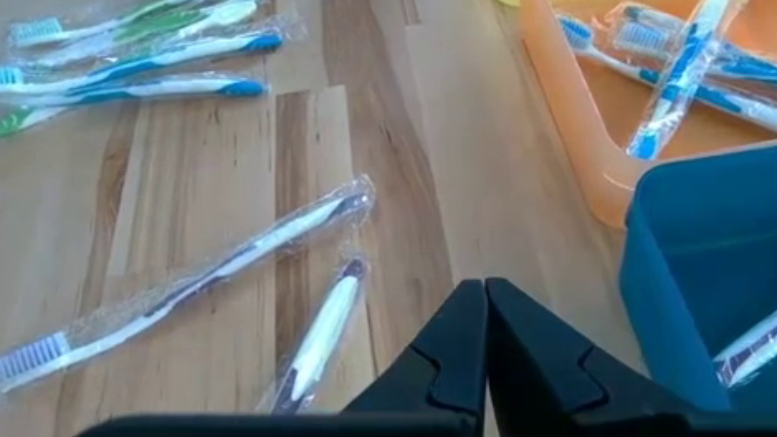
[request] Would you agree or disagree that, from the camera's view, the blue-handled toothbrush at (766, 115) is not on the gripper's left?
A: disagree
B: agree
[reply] B
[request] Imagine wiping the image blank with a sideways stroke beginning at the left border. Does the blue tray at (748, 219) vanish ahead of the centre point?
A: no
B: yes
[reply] A
